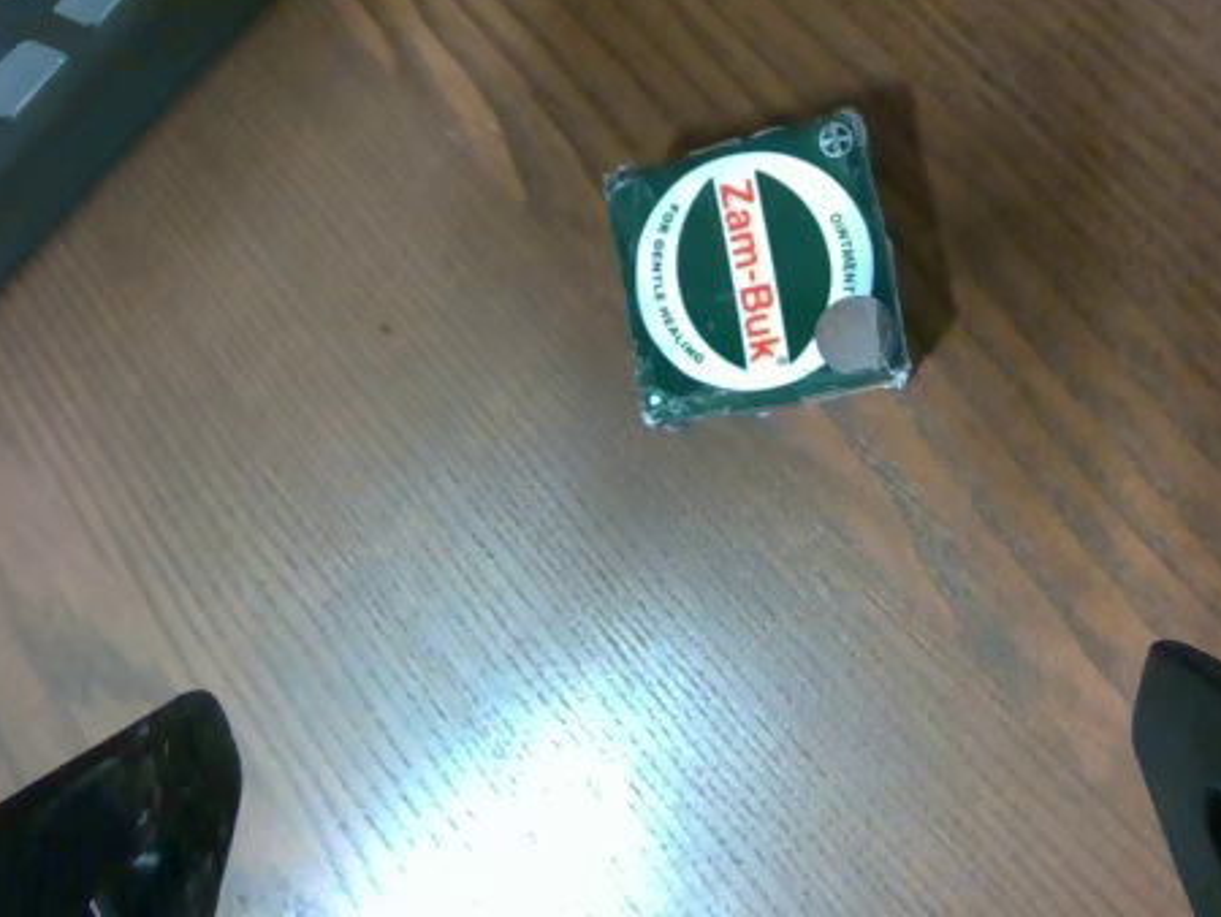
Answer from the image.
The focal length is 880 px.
How broad is the green packet in cm? Just the number. 6.2
Checking: how far is the green packet from my camera right now in cm? Just the number. 20.6
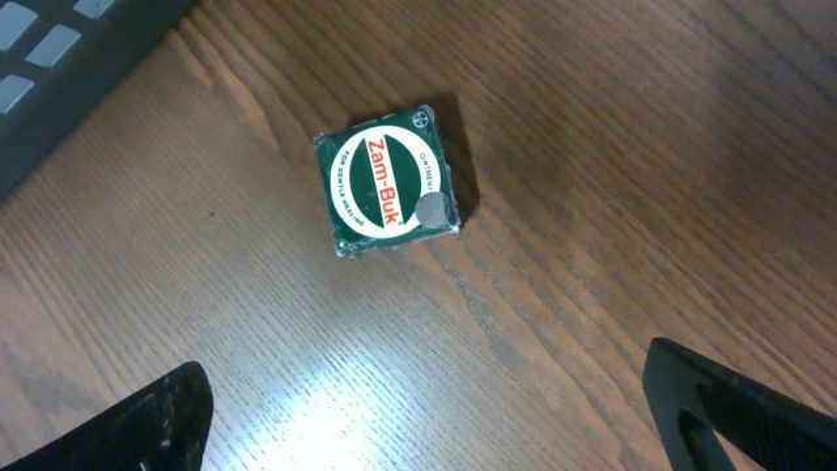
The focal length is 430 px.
Checking: how far is the green packet from my camera right now in cm? Just the number. 21.1
